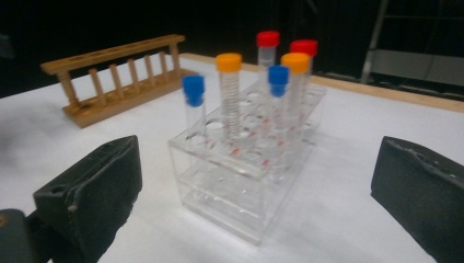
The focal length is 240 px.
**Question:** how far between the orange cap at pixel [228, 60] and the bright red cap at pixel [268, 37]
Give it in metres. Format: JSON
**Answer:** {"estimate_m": 0.071}

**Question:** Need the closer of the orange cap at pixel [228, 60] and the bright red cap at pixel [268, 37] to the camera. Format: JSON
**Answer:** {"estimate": "orange cap"}

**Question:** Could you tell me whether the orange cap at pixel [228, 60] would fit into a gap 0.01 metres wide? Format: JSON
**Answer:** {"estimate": false}

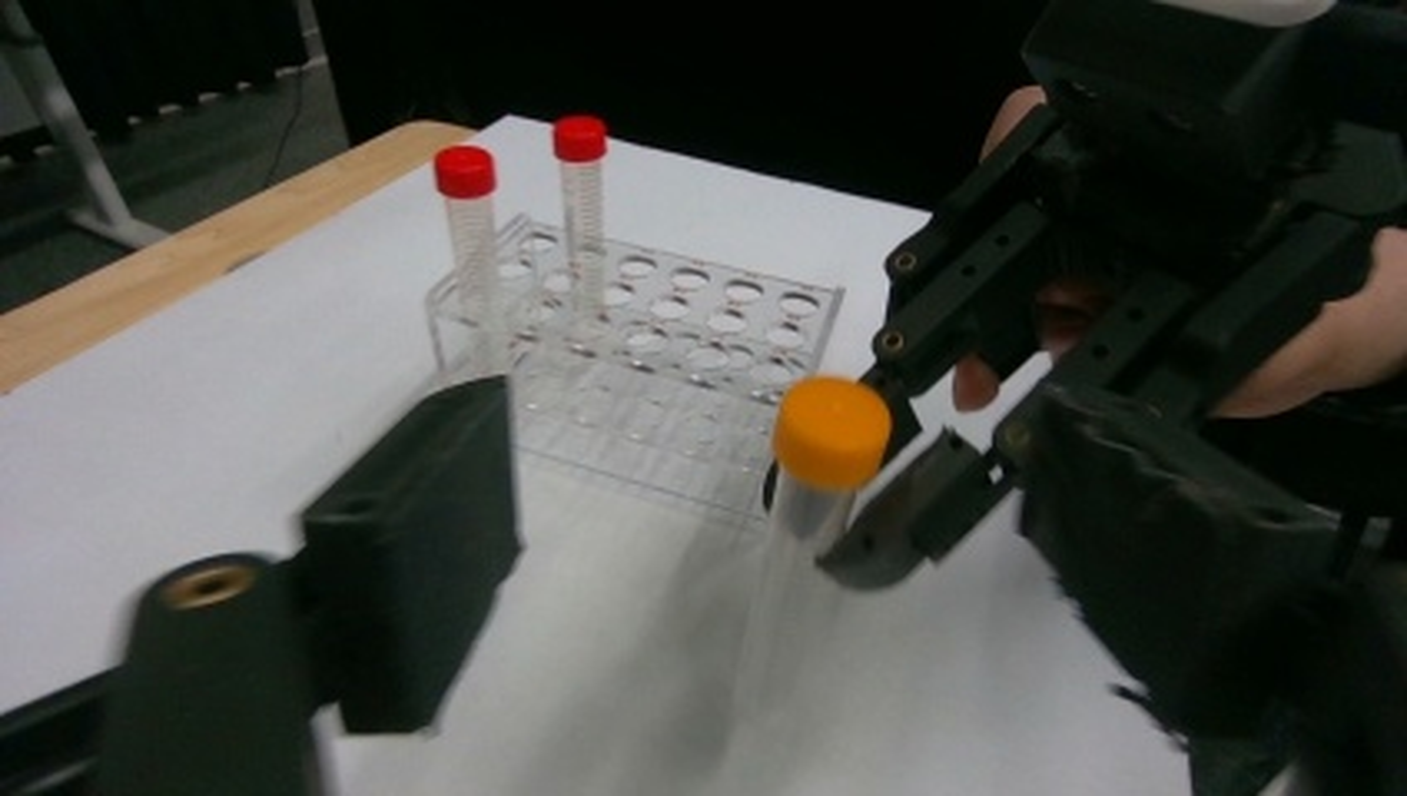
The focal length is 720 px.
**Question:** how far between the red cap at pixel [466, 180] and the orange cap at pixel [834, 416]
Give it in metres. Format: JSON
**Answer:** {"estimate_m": 0.175}

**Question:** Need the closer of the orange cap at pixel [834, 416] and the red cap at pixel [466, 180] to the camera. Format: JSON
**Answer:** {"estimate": "orange cap"}

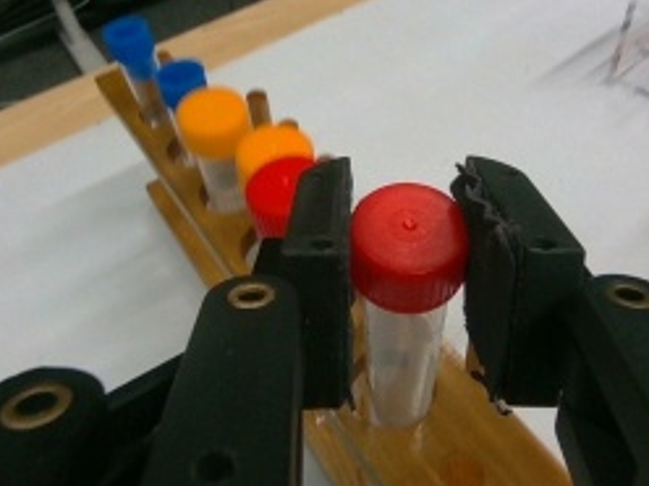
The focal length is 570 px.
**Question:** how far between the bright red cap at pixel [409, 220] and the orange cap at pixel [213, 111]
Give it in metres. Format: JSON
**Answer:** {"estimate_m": 0.092}

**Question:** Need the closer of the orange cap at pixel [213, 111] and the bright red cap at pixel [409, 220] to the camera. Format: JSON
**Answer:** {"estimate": "bright red cap"}

